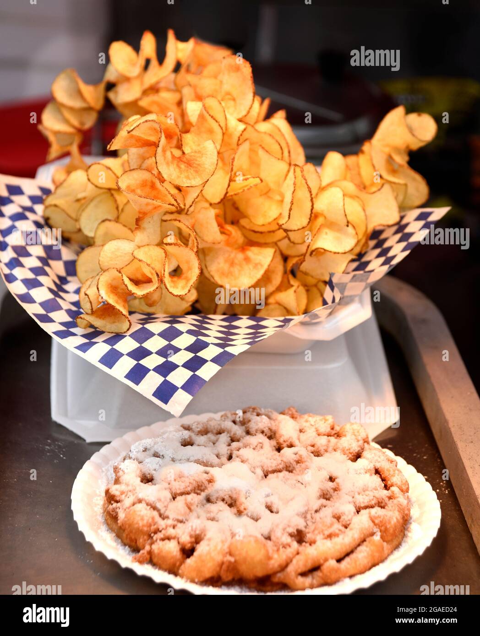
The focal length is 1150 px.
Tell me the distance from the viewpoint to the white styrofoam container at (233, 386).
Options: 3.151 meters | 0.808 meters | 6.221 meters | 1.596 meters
0.808 meters
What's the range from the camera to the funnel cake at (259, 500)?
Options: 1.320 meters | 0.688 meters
0.688 meters
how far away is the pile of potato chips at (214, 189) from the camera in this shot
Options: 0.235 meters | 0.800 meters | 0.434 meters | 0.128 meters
0.800 meters
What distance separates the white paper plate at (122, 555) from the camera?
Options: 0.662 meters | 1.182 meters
0.662 meters
